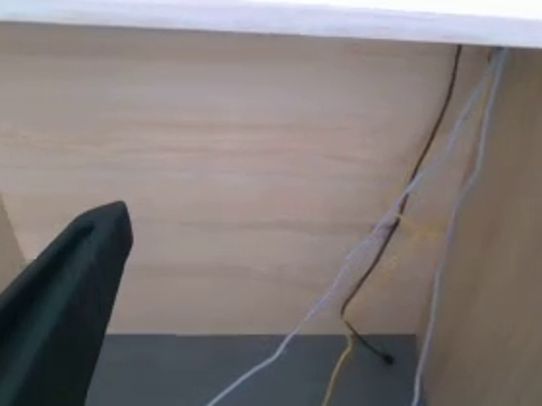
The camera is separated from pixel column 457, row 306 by 0.996 meters.
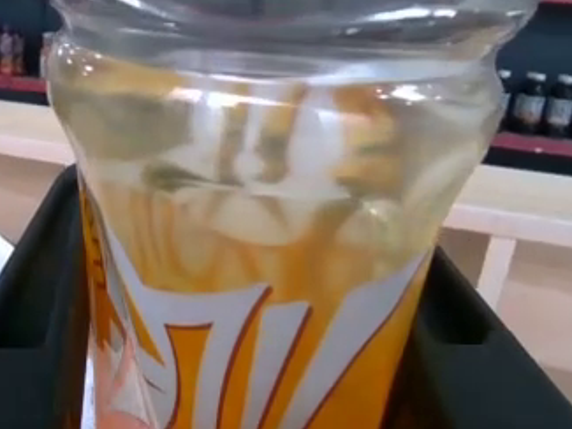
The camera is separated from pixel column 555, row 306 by 0.576 meters.
